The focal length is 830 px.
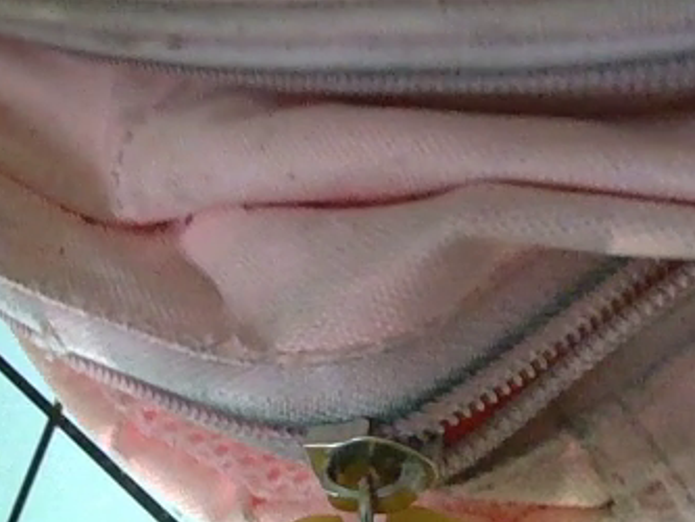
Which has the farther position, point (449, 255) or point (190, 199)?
point (190, 199)

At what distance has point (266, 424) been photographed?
3.61 inches

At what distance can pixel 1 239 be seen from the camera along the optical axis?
11.6 cm

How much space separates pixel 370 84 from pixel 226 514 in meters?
0.064

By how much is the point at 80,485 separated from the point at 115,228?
134mm

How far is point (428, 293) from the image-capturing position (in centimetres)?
8.6

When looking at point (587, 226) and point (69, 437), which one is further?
point (69, 437)

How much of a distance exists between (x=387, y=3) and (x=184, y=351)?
0.049 m

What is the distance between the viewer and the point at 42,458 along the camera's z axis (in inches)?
9.29

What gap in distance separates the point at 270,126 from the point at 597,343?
0.159ft

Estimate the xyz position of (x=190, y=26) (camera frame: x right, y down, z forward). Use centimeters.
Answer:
(-2.2, -3.3, 11.5)

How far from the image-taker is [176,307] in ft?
0.329

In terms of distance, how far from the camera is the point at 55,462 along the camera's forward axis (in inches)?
9.17

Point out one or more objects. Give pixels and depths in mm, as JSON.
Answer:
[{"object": "track", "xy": [572, 326], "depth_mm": 85}]

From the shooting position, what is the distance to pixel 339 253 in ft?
0.299

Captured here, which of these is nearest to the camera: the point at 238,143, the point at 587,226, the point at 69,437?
the point at 587,226

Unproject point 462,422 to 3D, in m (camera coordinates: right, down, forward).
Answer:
(0.012, 0.017, 0.087)

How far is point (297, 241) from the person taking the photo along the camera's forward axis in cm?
9.6
